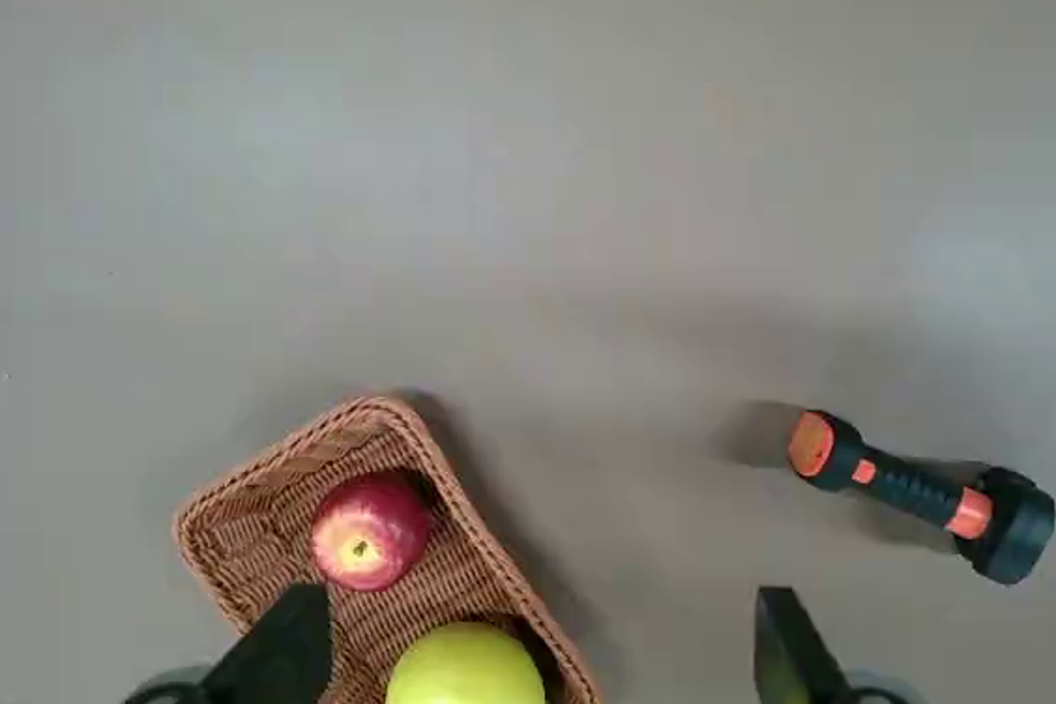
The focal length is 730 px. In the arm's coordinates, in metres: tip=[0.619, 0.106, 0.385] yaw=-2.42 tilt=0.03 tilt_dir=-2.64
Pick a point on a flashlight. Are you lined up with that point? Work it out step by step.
Flashlight: pixel (920, 497)
Spot straight below the gripper: (567, 361)
Offset right in the image ≈ 0.238 m
Offset up in the image ≈ -0.084 m
Image right, in the arm's axes = (cos(yaw), sin(yaw)) = (cos(-2.42), sin(-2.42)) = (-0.751, -0.661)
Image up, in the arm's axes = (-sin(yaw), cos(yaw)) = (0.661, -0.751)
Move = offset right * image right + offset up * image up = 0.238 * (-0.751, -0.661) + (-0.084) * (0.661, -0.751) = (-0.234, -0.094) m
Target = tip + move = (0.619, 0.106) + (-0.234, -0.094) = (0.385, 0.012) m
Length of the move = sqrt((-0.234)^2 + (-0.094)^2) = 0.252 m
Lined up (within 0.02 m)? 0.252 >= 0.02, so no
